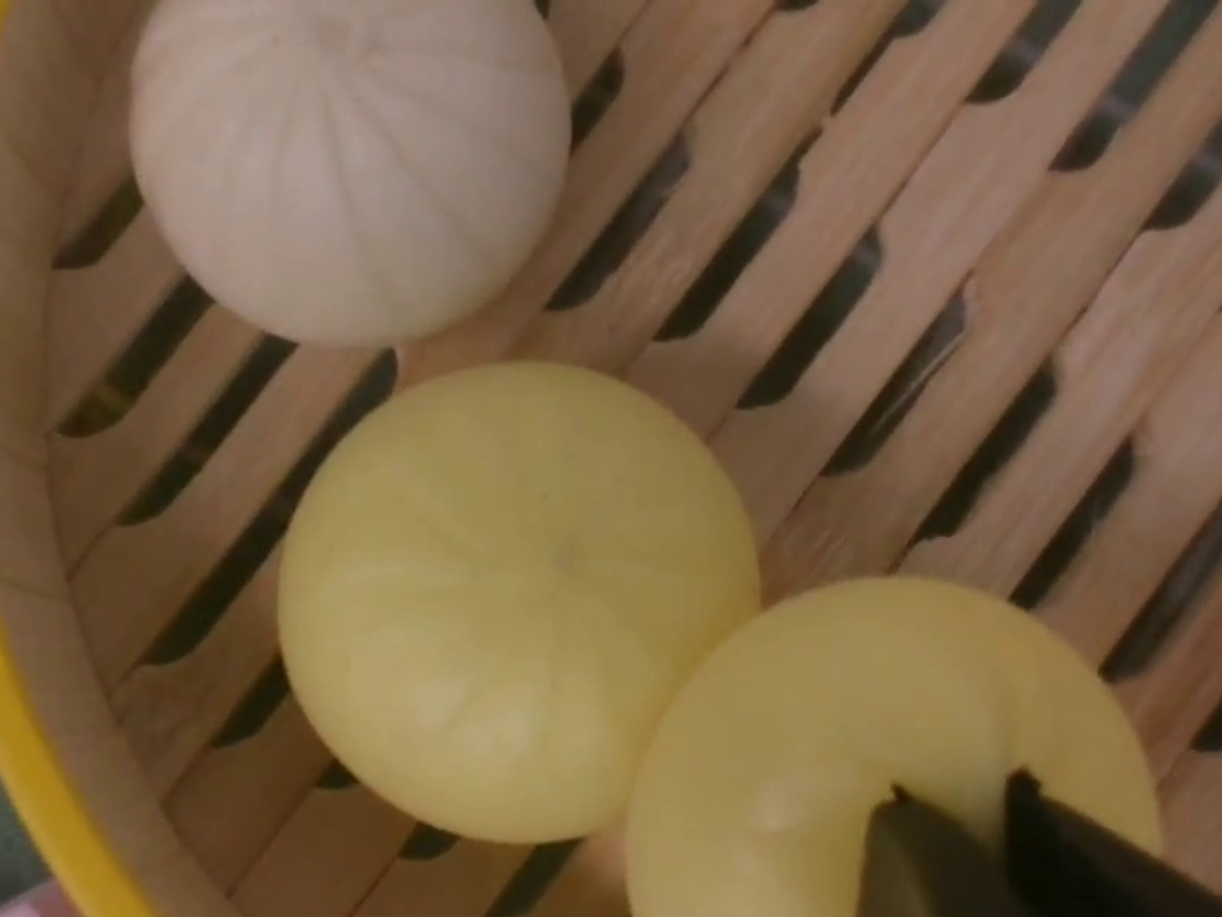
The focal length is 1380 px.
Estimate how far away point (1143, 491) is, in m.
0.175
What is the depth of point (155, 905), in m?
0.141
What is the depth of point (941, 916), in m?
0.093
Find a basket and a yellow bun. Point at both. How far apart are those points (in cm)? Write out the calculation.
Basket: at (956, 241), depth ≈ 18.0 cm
Yellow bun: at (517, 580), depth ≈ 13.9 cm
Difference across the image ≈ 7.4 cm
Depth difference = 18.0 − 13.9 = 4.1 cm
Distance = √(difference across the image² + depth difference²) = √(7.4² + 4.1²) = 8.5 cm
